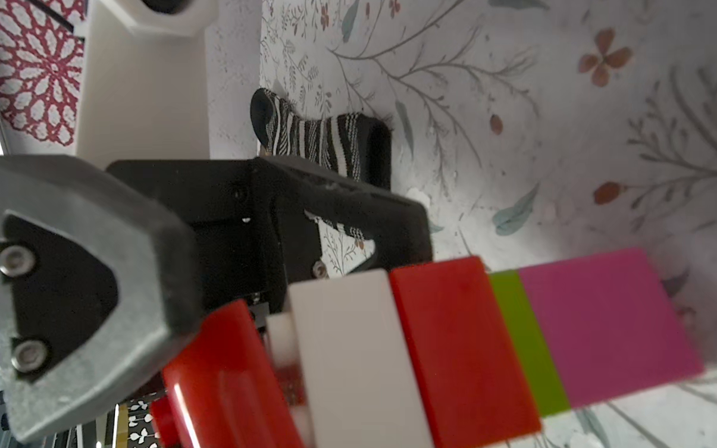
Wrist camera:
Is the spot at (272, 140) or the spot at (196, 430) the nearer one?
Answer:
the spot at (196, 430)
Is the spot at (455, 95) or the spot at (376, 439) the nearer one?
Answer:
the spot at (376, 439)
Is the spot at (380, 162) or the spot at (403, 444) the nearer one?
Answer:
the spot at (403, 444)
What is the depth value of the spot at (500, 60)? Spell it out.
Answer:
one hundred sixty-four millimetres
